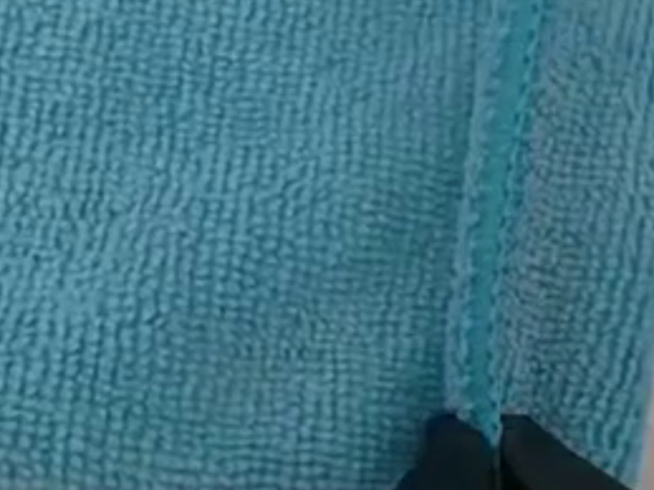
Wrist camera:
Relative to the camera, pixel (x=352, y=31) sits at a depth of 132 millimetres.
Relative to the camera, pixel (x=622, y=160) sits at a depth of 121 millimetres.
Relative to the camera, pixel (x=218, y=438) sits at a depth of 114 millimetres.
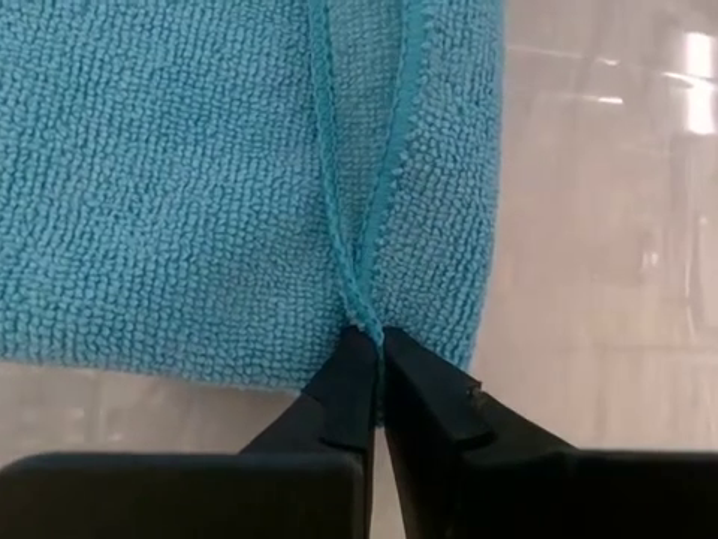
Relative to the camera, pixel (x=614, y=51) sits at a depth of 146 millimetres.
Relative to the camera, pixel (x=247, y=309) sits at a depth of 109 millimetres.
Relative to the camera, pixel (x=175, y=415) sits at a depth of 110 millimetres.
